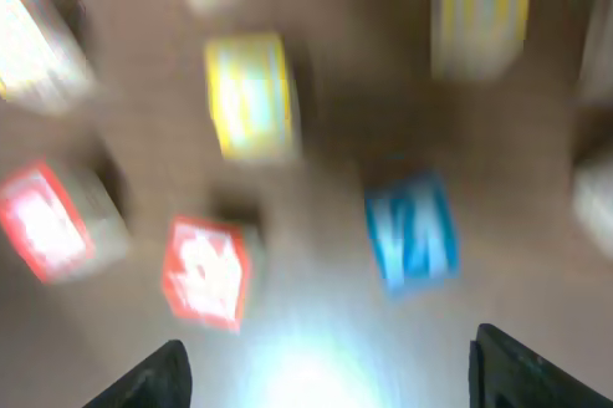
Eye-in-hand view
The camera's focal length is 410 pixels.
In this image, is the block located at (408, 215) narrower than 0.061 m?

yes

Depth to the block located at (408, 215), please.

14.9 cm

